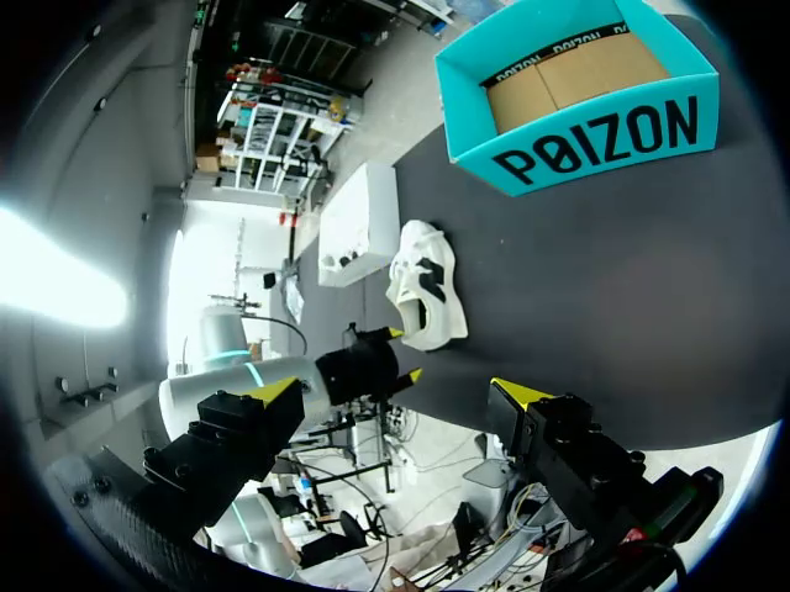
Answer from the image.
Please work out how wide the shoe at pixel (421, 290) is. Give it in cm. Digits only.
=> 13.7
